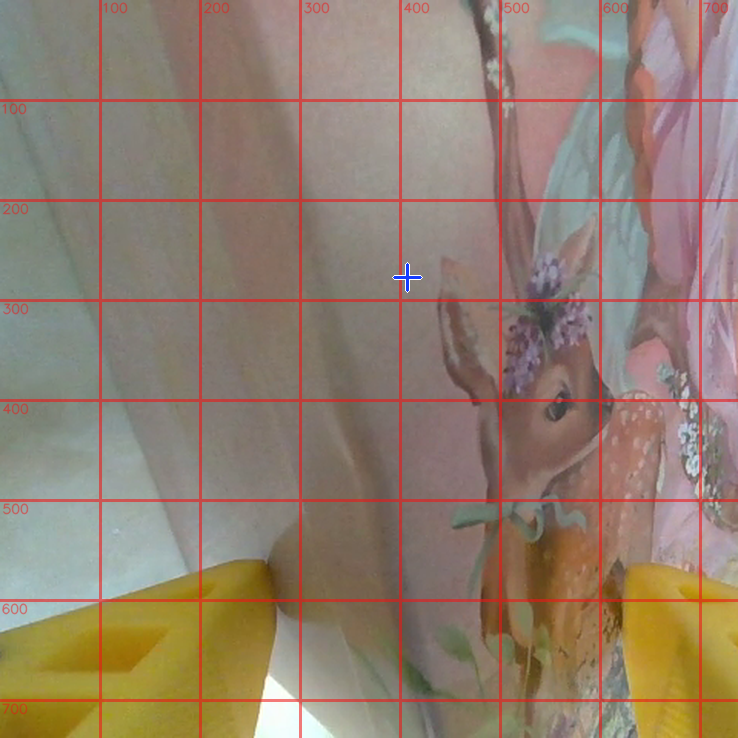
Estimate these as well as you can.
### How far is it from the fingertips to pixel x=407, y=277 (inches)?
roughly 2.2 inches

